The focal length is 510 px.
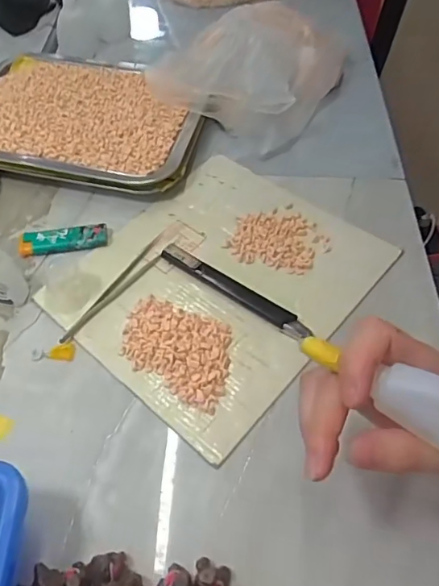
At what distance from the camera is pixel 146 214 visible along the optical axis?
0.469m

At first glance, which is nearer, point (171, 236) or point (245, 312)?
point (245, 312)

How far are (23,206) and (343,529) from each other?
0.373 metres

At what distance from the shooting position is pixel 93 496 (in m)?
0.325

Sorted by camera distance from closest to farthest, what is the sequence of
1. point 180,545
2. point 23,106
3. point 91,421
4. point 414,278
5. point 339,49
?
point 180,545, point 91,421, point 414,278, point 23,106, point 339,49

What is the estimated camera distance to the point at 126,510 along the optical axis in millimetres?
320

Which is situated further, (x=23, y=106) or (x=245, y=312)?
(x=23, y=106)

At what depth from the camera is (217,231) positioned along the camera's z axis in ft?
1.506

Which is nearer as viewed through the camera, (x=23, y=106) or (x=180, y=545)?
(x=180, y=545)

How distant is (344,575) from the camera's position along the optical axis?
0.314 meters

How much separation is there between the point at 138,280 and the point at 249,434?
0.500ft

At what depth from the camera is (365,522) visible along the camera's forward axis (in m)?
0.330

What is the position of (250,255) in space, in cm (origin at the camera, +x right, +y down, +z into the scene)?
(2.4, -3.4, 44.3)

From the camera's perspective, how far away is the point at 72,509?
318mm

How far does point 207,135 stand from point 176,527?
1.199ft

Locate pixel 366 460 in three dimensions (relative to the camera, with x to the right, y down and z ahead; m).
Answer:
(0.066, 0.077, 0.253)

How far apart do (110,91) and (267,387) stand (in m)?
0.365

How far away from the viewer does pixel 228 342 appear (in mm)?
390

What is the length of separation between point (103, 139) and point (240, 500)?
1.142ft

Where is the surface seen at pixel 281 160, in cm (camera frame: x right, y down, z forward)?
(5.9, -13.4, 51.6)

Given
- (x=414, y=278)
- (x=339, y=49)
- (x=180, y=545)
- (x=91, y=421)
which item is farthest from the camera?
(x=339, y=49)

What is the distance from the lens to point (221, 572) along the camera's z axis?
0.300 metres

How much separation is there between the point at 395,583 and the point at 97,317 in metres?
0.255
